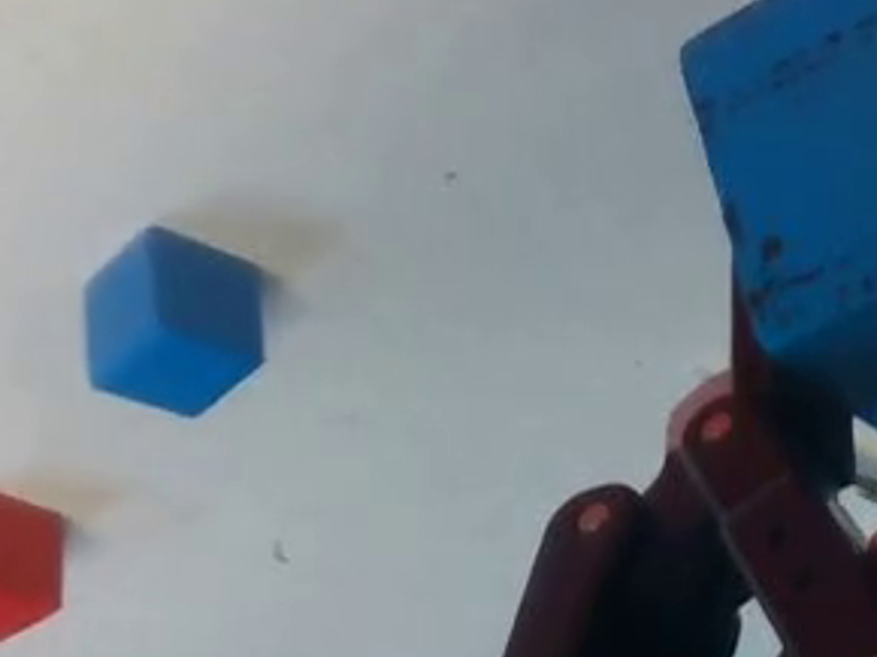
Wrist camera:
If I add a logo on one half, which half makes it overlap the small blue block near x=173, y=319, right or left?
left
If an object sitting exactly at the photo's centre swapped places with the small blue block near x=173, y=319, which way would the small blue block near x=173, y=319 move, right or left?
right
